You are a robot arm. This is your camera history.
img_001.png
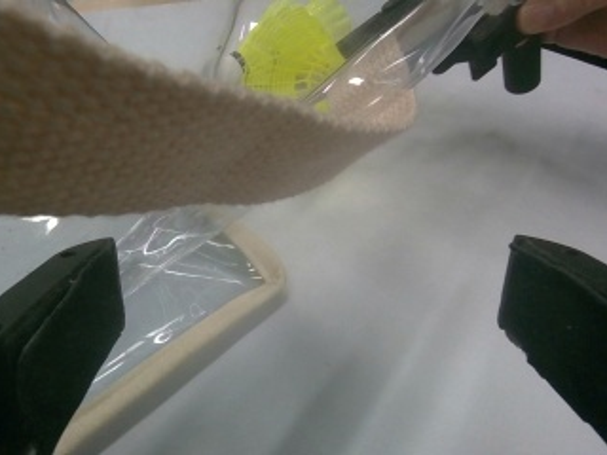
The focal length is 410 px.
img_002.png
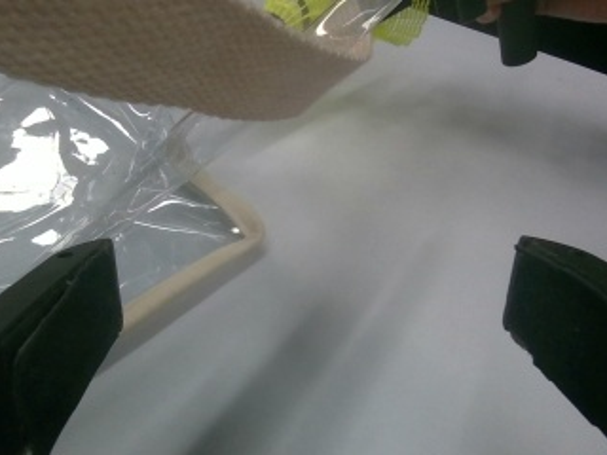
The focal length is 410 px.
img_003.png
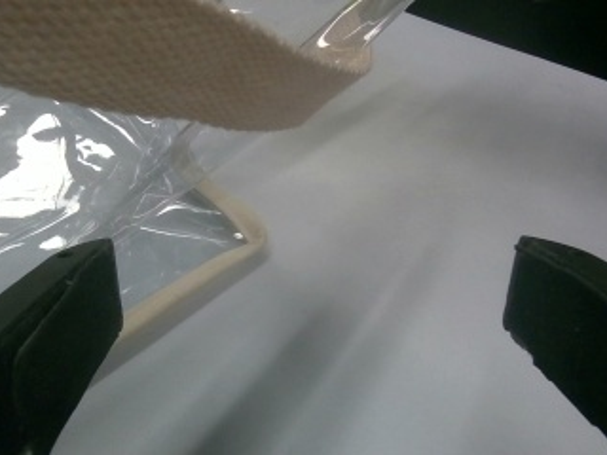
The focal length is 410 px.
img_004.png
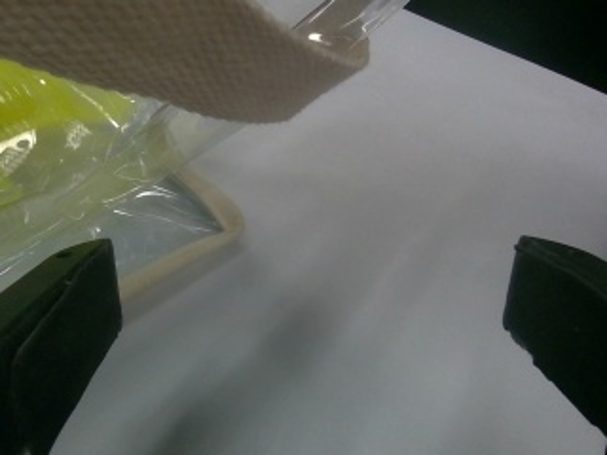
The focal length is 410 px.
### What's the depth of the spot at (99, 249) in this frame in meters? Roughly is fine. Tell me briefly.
0.08 m from the camera.

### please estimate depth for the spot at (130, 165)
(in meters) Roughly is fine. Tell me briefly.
Roughly 0.19 m from the viewpoint.

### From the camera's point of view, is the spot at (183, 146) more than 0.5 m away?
No

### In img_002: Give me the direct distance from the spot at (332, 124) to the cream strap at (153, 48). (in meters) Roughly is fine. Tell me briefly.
~0.24 m

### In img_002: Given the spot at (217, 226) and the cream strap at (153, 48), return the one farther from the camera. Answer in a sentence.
That's the spot at (217, 226).

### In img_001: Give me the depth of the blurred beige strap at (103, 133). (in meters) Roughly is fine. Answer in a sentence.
Its depth is about 0.04 m.

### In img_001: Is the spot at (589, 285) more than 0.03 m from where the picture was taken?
Yes

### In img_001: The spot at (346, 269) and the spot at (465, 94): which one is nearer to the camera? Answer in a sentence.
That's the spot at (346, 269).

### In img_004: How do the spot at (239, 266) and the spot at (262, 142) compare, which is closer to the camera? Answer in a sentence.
The spot at (239, 266) is nearer the lens.

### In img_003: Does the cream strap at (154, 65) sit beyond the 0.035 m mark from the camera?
Yes

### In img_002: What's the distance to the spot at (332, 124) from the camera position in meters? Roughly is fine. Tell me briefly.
Approximately 0.29 m.

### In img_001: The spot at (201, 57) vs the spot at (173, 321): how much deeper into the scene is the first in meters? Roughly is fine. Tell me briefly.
Roughly 0.18 m.

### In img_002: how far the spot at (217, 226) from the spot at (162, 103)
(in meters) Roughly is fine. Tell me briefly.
Approximately 0.12 m.

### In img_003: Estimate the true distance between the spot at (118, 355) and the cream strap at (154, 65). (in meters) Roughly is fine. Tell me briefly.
Straight line: 0.11 m.

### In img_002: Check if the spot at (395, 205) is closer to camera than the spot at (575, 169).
Yes

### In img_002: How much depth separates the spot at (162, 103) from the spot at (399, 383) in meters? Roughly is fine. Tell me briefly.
About 0.09 m.

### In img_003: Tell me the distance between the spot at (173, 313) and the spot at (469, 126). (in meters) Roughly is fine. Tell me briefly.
0.29 m or so.

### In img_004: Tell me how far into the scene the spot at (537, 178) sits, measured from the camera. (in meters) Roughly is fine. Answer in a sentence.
It's roughly 0.33 m from the lens.

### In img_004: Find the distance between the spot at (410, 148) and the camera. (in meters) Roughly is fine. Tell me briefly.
Maybe 0.30 m.

